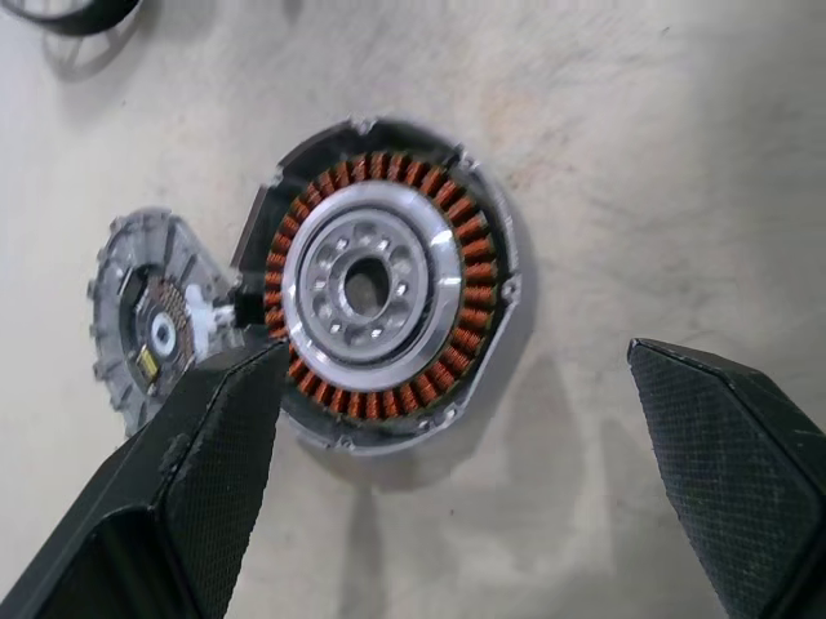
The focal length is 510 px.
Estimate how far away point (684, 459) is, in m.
0.084
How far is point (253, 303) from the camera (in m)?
0.163
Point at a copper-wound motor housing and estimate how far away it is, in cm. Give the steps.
Position in the image: (380, 194)
Opposite edges: (332, 127), (438, 429)
Apparent span = √((438 - 332)² + (429 - 127)²) = 320 px
Physical span ≈ 9.4 cm
Depth = focal length · physical span / apparent span = 510 · 9.4 / 320 = 15.0 cm
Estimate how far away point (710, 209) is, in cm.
11.6
